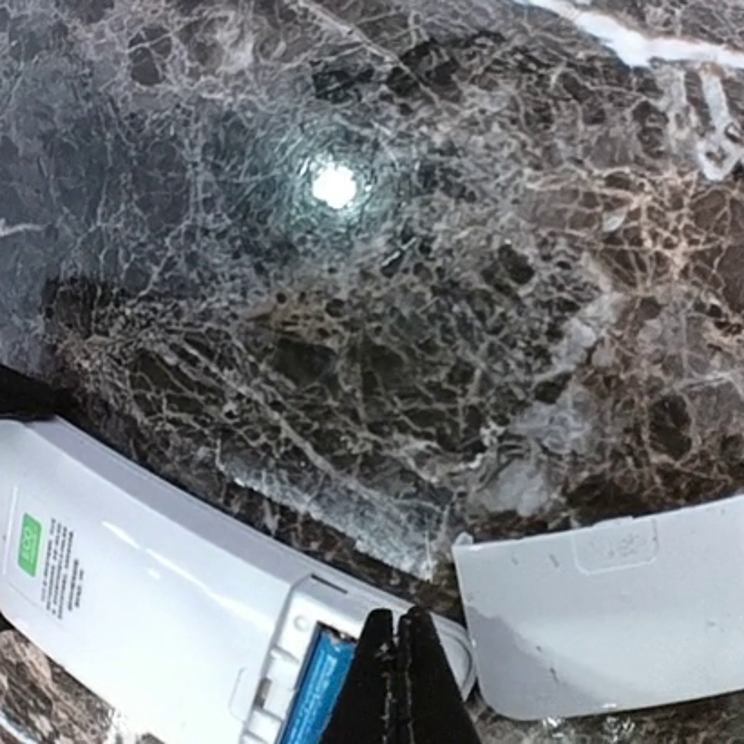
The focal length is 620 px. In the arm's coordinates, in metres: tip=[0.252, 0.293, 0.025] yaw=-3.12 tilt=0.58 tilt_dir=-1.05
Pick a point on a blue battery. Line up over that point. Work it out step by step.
Blue battery: pixel (330, 656)
Where the gripper would land: (425, 597)
Offset right in the picture ~ -0.014 m
Offset up in the picture ~ -0.010 m
Picture right, in the arm's axes = (cos(yaw), sin(yaw)) = (cos(-3.12), sin(-3.12)) = (-1.000, -0.022)
Picture up, in the arm's axes = (-sin(yaw), cos(yaw)) = (0.022, -1.000)
Move = offset right * picture right + offset up * picture up = -0.014 * (-1.000, -0.022) + (-0.010) * (0.022, -1.000) = (0.014, 0.010) m
Target = tip + move = (0.252, 0.293) + (0.014, 0.010) = (0.266, 0.303) m
Distance to move = sqrt(0.014**2 + 0.010**2) = 0.017 m
Lined up to begin with (within 0.02 m)? 0.017 < 0.02, so yes
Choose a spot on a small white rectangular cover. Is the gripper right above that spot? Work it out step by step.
Small white rectangular cover: pixel (652, 610)
Where the gripper would land: (425, 597)
Offset right in the picture ~ 0.041 m
Offset up in the picture ~ 0.004 m
Picture right, in the arm's axes = (cos(yaw), sin(yaw)) = (cos(-3.12), sin(-3.12)) = (-1.000, -0.022)
Picture up, in the arm's axes = (-sin(yaw), cos(yaw)) = (0.022, -1.000)
Move = offset right * picture right + offset up * picture up = 0.041 * (-1.000, -0.022) + 0.004 * (0.022, -1.000) = (-0.041, -0.005) m
Target = tip + move = (0.252, 0.293) + (-0.041, -0.005) = (0.211, 0.288) m
Distance to move = sqrt((-0.041)**2 + (-0.005)**2) = 0.041 m
Lined up (within 0.02 m)? 0.041 >= 0.02, so no
